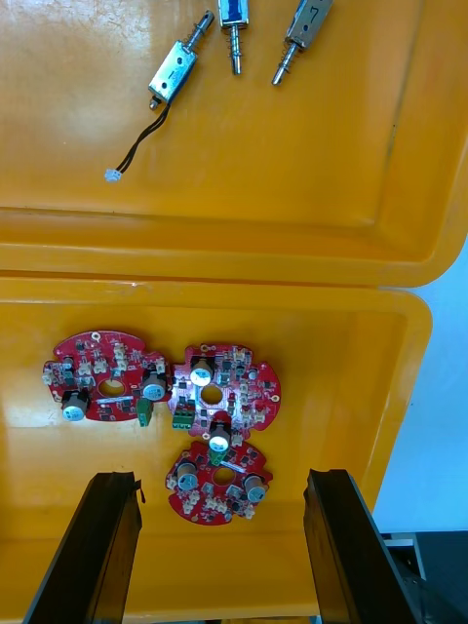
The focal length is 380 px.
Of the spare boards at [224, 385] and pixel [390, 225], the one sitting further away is the spare boards at [224, 385].
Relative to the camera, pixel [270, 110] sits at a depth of 9 in.
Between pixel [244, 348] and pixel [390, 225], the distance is 5 in.
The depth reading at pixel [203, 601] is 13 in.
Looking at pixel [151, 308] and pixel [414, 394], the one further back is pixel [414, 394].
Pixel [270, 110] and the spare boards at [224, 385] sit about 8 in from each other.
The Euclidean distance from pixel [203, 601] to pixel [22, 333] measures 11 in.
